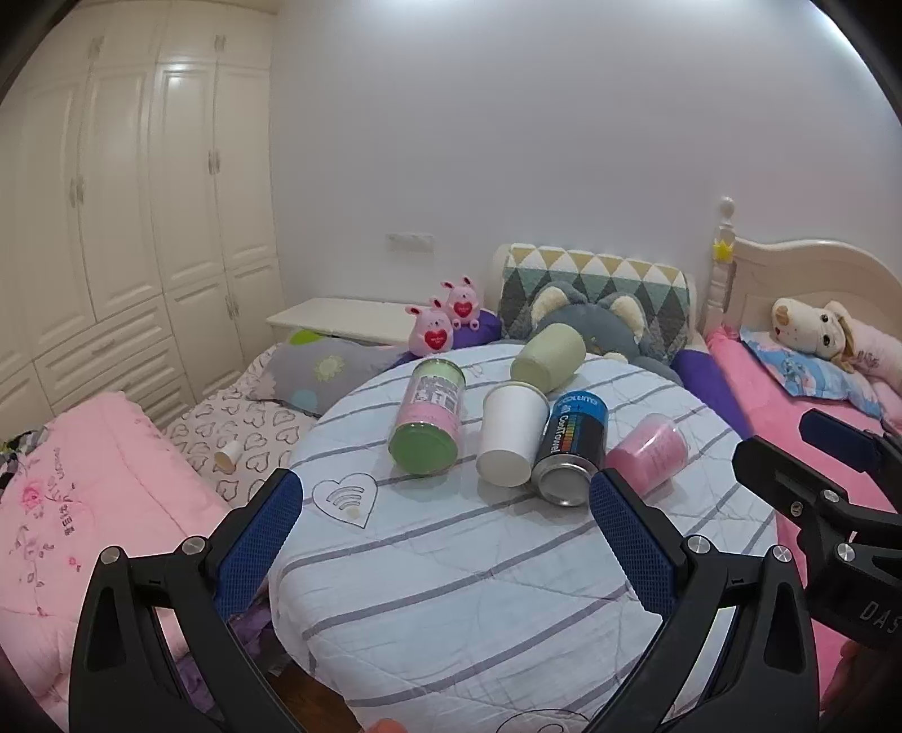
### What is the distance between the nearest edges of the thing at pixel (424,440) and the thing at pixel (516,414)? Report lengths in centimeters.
About 1.9 centimetres

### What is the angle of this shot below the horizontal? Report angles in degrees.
About 28°

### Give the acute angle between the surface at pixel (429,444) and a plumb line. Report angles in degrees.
About 3°

